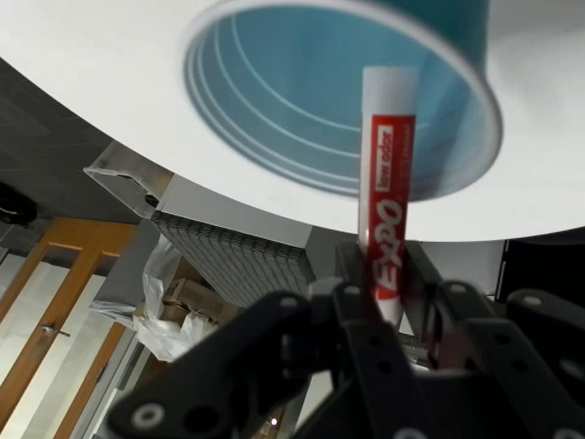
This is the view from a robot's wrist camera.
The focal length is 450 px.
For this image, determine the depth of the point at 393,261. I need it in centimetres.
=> 15.5
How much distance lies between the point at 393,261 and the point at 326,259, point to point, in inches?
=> 49.3
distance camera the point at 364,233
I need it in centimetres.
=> 15.4
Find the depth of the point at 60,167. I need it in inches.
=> 131.2
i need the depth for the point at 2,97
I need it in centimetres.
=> 255.4
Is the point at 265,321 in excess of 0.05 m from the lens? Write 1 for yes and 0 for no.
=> 1
